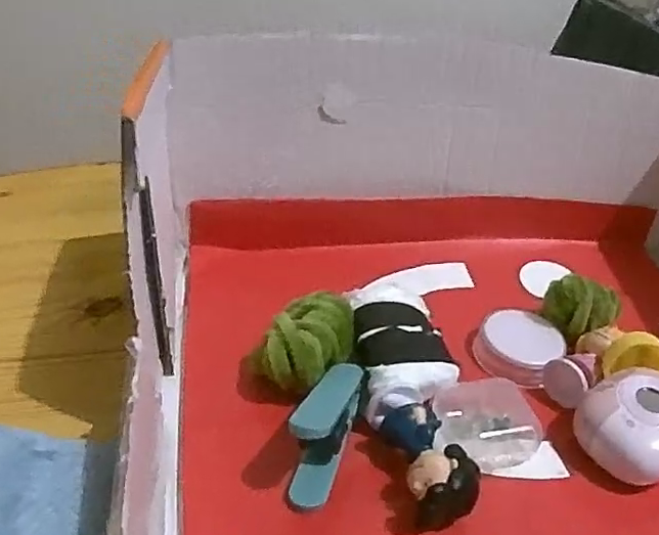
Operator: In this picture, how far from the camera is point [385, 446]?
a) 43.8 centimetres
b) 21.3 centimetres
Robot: b
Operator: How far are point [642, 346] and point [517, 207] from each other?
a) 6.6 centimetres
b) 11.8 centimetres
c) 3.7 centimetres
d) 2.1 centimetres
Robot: b
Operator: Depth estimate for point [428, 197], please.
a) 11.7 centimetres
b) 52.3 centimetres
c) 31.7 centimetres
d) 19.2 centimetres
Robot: c
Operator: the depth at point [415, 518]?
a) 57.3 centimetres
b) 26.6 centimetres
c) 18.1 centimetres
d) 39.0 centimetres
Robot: c
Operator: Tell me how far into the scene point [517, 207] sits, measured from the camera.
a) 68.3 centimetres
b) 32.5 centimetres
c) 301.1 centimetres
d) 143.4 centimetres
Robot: b
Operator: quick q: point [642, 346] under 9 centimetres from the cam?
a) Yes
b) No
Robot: b
